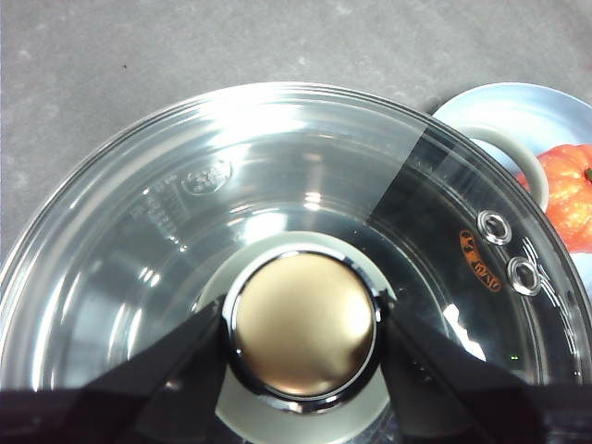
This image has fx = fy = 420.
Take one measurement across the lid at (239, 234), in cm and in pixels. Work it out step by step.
Physical size ≈ 22.5 cm
Edge pixels: (22, 237), (553, 231)
Apparent size = √((553 − 22)² + (237 − 231)²) = 531 px
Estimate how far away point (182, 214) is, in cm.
22.4
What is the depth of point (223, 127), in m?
0.204
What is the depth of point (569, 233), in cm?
28.5
